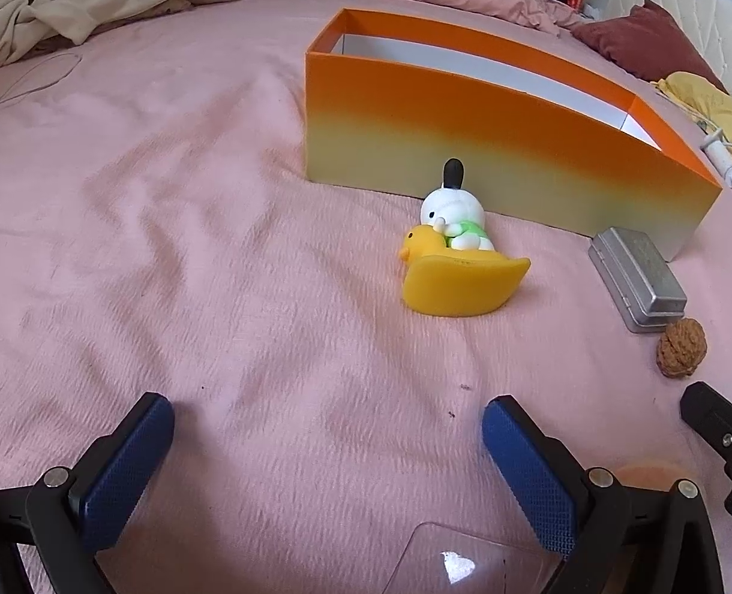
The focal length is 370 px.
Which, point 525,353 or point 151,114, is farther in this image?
point 151,114

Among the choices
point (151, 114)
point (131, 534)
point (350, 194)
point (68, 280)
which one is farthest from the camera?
point (151, 114)

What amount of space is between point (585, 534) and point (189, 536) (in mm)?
95

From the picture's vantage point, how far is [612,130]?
0.415 feet

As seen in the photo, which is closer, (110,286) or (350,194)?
(110,286)

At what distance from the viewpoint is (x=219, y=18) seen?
1.457 feet

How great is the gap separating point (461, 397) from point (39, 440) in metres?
0.139

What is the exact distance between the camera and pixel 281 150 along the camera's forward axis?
0.180 m

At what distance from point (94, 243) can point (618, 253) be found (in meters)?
0.240

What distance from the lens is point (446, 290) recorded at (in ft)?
0.412

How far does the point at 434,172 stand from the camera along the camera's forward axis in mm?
160

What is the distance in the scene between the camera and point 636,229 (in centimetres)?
16.7

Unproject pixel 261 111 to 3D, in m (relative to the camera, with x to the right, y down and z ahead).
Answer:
(-0.064, -0.119, 0.208)

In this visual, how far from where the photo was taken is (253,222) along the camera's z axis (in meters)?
0.146

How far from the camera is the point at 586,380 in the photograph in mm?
123

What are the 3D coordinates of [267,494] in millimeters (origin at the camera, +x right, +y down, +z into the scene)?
(-25, 53, 86)

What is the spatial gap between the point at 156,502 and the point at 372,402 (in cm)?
7.2

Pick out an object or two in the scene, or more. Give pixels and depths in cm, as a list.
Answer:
- orange box [479,132]: 14.1 cm
- pink bed [149,228]: 13.5 cm
- duck toy [461,282]: 12.3 cm
